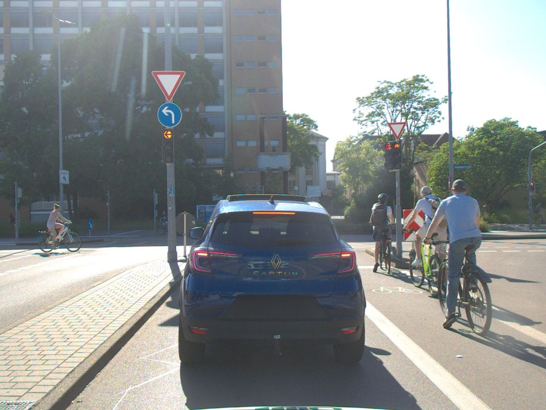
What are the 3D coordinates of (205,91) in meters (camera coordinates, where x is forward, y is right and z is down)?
(55.32, -6.81, -10.87)

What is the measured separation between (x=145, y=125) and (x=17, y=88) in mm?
12053

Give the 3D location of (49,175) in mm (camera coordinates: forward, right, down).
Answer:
(51108, -20753, -2660)

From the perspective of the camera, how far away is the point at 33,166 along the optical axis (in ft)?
171

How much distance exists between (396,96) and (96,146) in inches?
1393

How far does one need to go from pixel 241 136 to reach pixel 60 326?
73.9m

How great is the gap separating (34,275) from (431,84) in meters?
64.3

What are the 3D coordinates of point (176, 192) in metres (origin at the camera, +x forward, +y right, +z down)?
(53.36, -9.31, -1.13)

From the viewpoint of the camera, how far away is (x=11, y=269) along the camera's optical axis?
14.6 meters

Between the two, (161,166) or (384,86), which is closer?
(161,166)

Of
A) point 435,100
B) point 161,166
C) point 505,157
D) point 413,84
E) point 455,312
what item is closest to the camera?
point 455,312

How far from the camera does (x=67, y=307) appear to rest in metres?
7.54

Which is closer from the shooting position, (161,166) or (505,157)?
(505,157)

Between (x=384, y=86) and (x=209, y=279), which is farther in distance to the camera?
(x=384, y=86)

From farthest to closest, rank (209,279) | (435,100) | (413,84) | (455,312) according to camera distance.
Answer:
(435,100) > (413,84) > (455,312) > (209,279)

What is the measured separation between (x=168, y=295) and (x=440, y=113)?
2778 inches

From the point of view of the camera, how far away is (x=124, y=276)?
10.7 metres

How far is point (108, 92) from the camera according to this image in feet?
163

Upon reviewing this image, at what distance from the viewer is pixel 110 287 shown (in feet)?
30.7

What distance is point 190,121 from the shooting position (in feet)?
183

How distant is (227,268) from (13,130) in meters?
50.8

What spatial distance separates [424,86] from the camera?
2687 inches

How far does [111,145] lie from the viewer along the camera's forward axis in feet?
168
